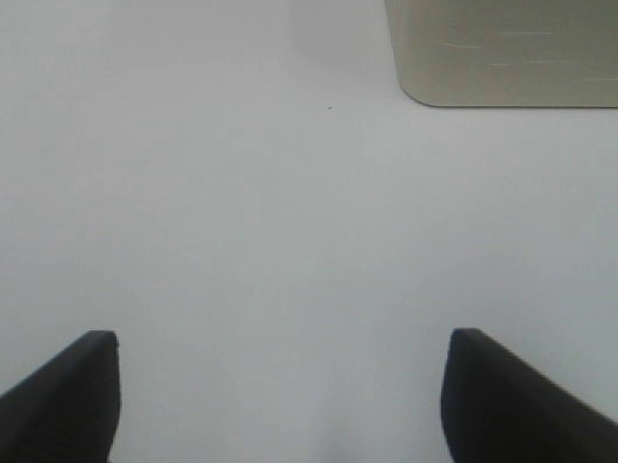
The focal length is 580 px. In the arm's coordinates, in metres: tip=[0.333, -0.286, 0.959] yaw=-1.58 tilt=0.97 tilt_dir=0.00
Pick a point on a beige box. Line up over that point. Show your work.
Beige box: at (551, 34)
Where the gripper would land: below the picture
Gap right in the picture: about 0.181 m
Gap up in the picture: about 0.276 m
Picture right, in the arm's axes = (cos(yaw), sin(yaw)) = (cos(-1.58), sin(-1.58)) = (-0.009, -1.000)
Picture up, in the arm's axes = (-sin(yaw), cos(yaw)) = (1.000, -0.009)
Move = gap right * picture right + gap up * picture up = 0.181 * (-0.009, -1.000) + 0.276 * (1.000, -0.009) = (0.274, -0.183) m
New position = tip + move = (0.333, -0.286) + (0.274, -0.183) = (0.607, -0.469) m
Length of the move = sqrt(0.274^2 + (-0.183)^2) = 0.329 m
Lined up before moving (within 0.02 m)? 0.329 >= 0.02, so no
